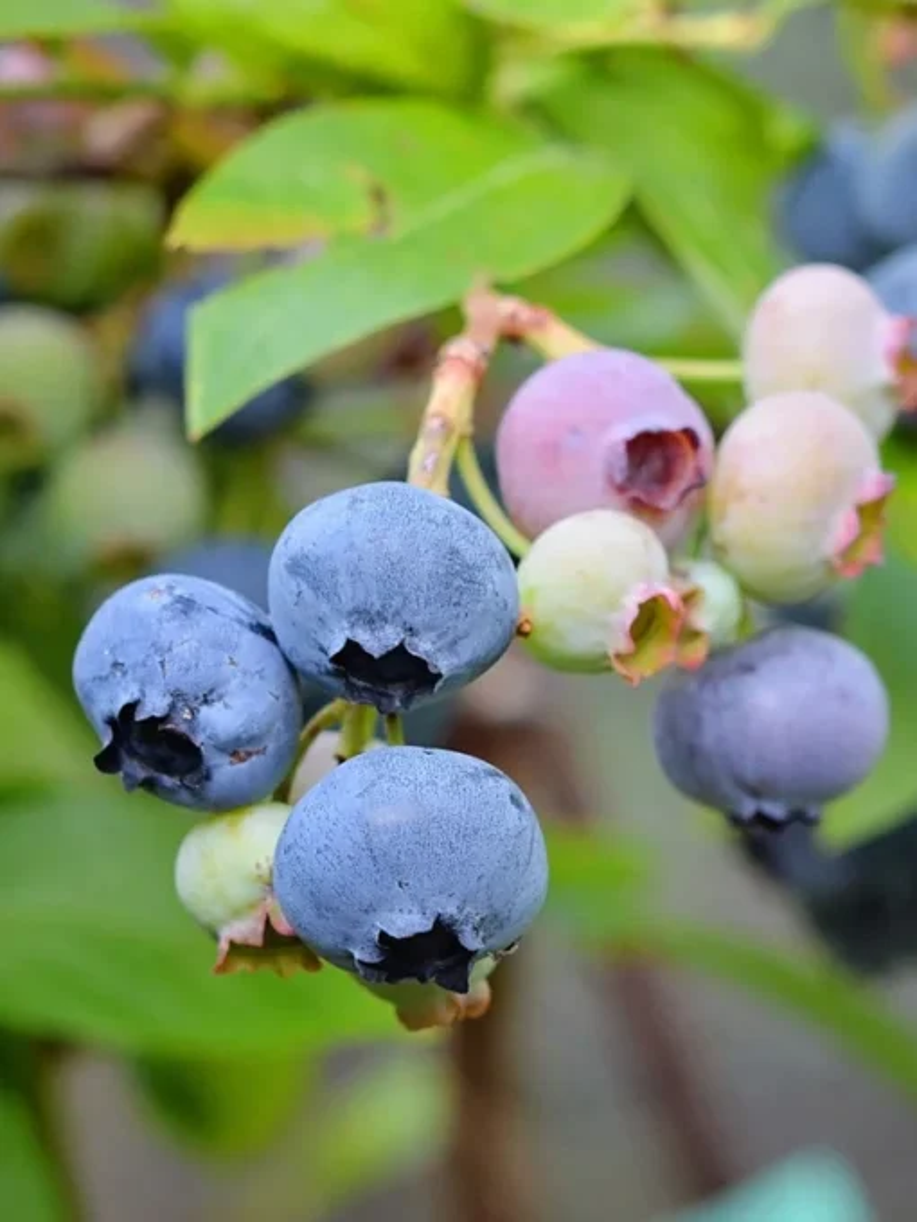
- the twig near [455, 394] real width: 3 mm
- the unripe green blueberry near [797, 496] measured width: 11 mm
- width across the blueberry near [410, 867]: 14 mm
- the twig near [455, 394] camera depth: 138 mm
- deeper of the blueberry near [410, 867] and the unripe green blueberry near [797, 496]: The unripe green blueberry
